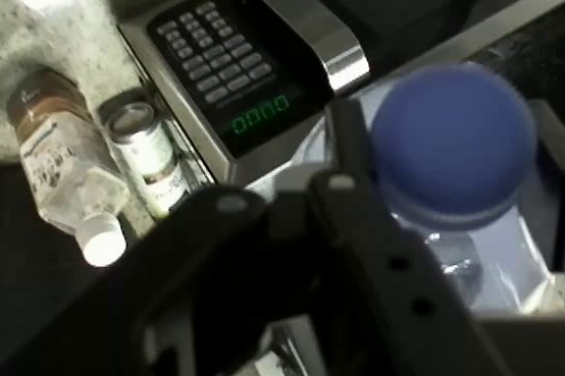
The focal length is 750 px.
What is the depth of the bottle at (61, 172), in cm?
56.9
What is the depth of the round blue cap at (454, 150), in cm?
15.1
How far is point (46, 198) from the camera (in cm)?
57.3
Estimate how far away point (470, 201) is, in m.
0.142
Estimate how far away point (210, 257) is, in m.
0.107
